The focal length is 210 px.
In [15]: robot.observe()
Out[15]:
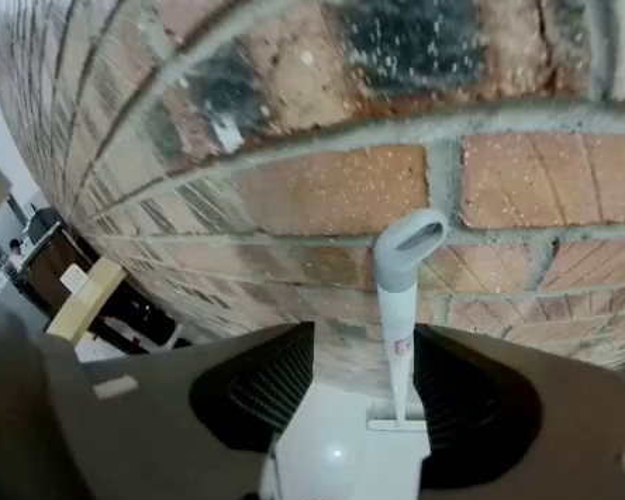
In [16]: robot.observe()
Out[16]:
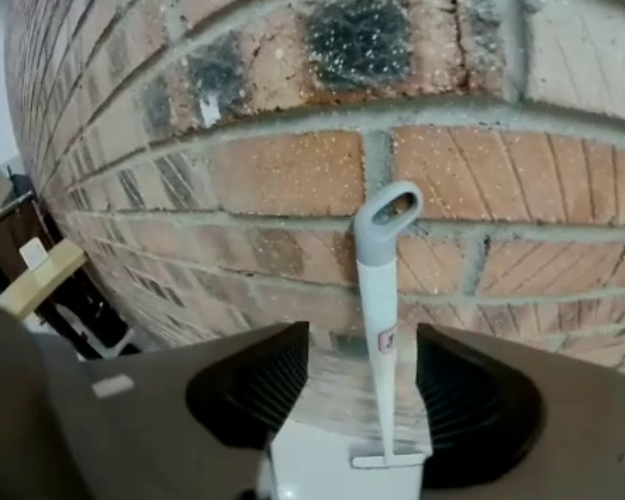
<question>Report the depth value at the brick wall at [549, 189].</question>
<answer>0.061 metres</answer>
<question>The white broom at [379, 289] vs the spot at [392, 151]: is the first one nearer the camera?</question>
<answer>no</answer>
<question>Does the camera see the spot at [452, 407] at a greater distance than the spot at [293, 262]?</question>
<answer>no</answer>
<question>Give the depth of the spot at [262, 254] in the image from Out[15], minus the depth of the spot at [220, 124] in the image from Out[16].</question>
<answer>0.063 metres</answer>
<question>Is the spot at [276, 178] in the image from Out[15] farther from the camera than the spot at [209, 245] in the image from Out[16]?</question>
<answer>no</answer>
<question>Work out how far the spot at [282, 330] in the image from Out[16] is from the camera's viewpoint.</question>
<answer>0.093 metres</answer>
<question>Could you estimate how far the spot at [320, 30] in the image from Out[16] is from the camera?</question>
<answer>0.064 metres</answer>
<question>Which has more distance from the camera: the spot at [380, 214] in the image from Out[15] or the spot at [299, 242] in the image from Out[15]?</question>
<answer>the spot at [299, 242] in the image from Out[15]</answer>
